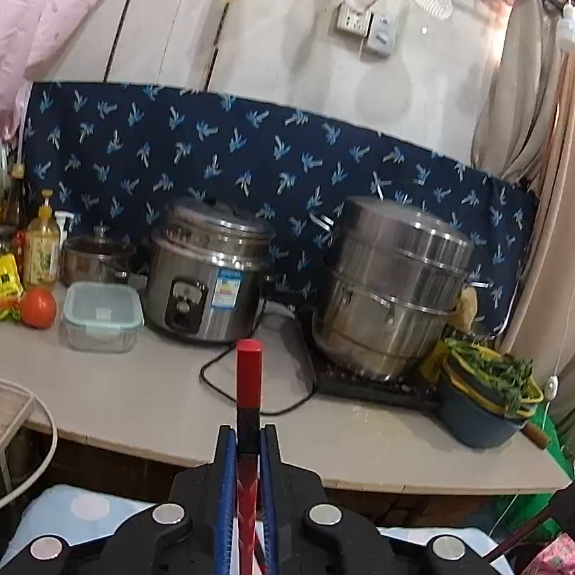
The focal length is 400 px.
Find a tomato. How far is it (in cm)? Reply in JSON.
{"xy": [37, 305], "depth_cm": 67.8}
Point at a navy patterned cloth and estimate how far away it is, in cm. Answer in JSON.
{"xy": [246, 152], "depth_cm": 89.3}
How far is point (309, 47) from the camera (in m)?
0.872
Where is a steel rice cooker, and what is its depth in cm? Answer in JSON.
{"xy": [210, 270], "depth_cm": 71.8}
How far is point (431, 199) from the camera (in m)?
0.943
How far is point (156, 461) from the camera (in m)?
0.543
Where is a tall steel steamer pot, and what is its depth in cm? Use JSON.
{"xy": [394, 287], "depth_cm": 65.7}
